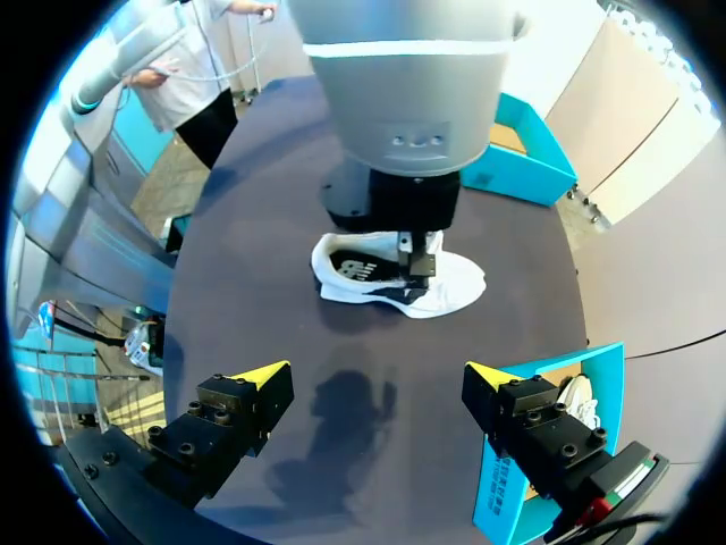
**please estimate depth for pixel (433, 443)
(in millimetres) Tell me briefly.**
The camera is separated from pixel (433, 443) by 338 mm.

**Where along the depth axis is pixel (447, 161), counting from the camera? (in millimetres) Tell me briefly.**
The estimated depth of pixel (447, 161) from the camera is 107 mm.

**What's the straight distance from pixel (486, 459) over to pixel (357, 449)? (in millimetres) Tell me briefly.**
The estimated distance from pixel (357, 449) to pixel (486, 459) is 240 mm.

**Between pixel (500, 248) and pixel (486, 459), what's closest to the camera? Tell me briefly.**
Weighing pixel (500, 248) against pixel (486, 459) for camera distance, the nearer is pixel (486, 459).

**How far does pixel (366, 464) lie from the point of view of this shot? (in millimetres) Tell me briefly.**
Pixel (366, 464) lies at roughly 316 mm from the camera.

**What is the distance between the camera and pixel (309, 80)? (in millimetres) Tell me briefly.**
The range from the camera to pixel (309, 80) is 647 mm.

